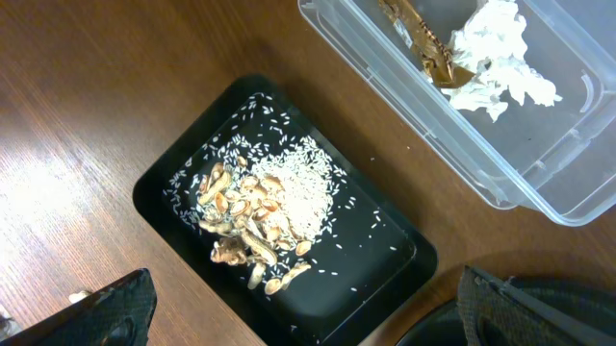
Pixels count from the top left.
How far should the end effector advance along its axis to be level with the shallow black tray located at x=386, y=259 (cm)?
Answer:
19.2
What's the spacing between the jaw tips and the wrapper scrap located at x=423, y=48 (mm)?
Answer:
280
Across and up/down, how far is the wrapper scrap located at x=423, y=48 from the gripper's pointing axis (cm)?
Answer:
right 11.0; up 5.0
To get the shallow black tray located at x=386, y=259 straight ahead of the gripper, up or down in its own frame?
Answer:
down
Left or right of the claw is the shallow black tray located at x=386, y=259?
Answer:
right
